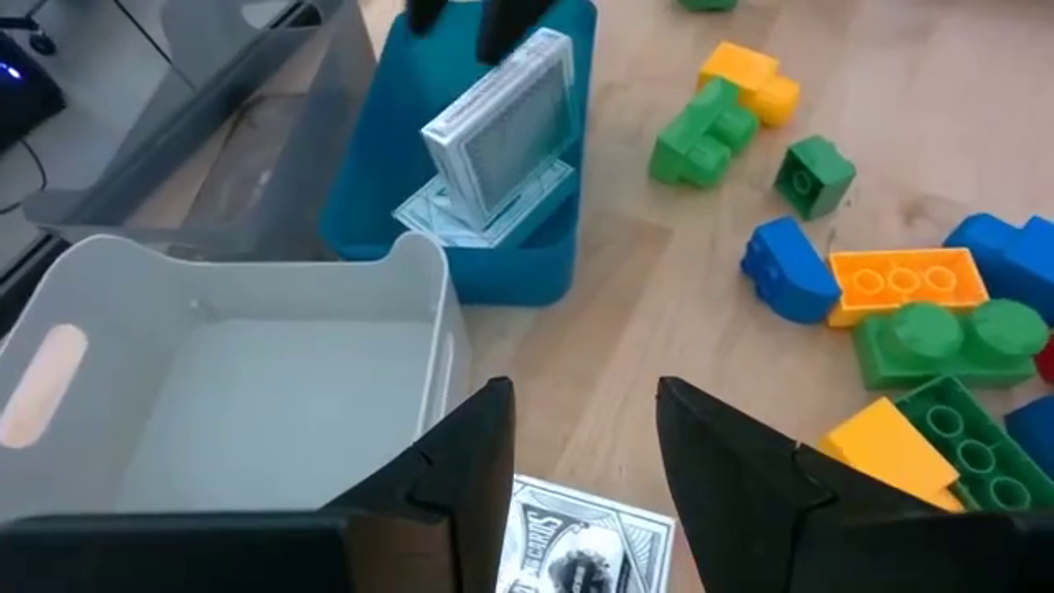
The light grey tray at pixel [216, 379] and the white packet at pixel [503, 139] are 20.9cm apart.
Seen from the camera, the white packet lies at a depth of 27.5cm.
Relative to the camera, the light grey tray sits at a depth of 30.0cm.
